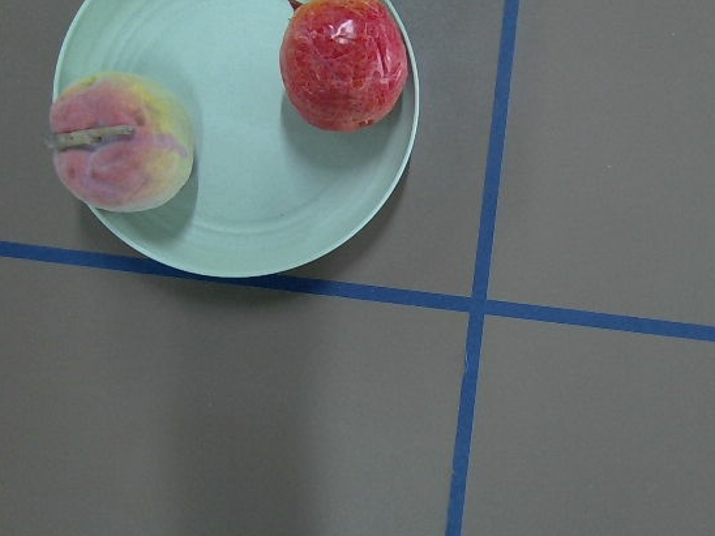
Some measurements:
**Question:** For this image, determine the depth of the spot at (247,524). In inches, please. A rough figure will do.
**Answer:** 15 inches

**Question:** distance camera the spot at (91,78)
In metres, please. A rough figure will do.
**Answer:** 0.34 metres

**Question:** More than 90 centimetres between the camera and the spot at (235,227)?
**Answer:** no

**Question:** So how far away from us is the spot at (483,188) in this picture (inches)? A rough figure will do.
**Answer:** 16 inches

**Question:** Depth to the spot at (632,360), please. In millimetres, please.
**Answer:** 397 millimetres

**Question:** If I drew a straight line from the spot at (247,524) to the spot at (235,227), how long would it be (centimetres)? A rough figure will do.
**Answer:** 19 centimetres

